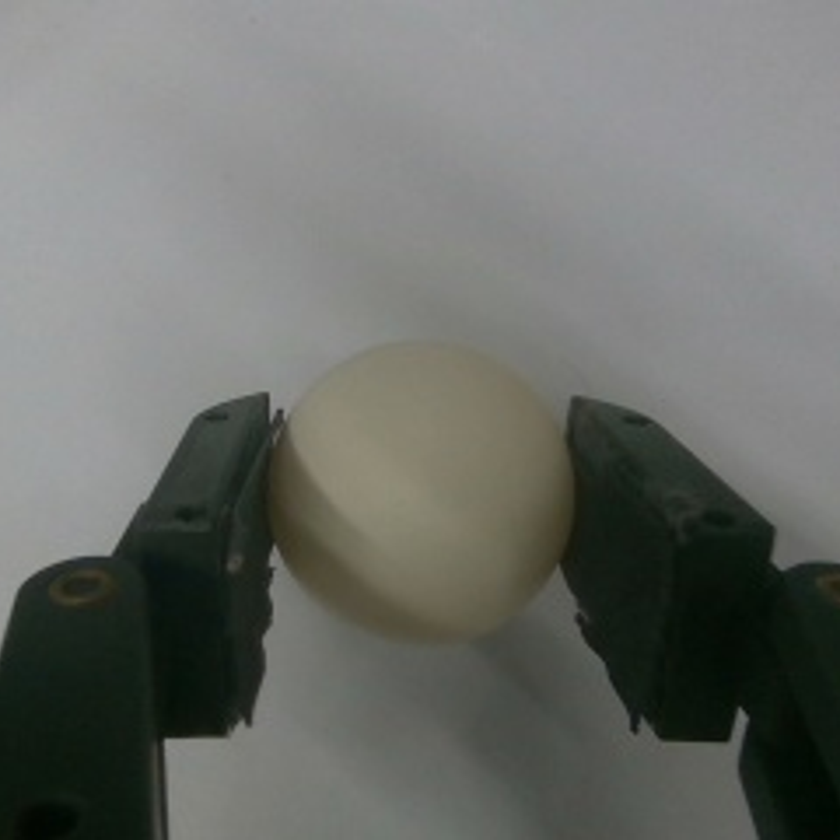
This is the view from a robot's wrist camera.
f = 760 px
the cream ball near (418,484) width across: 37 millimeters
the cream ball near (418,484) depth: 89 millimeters
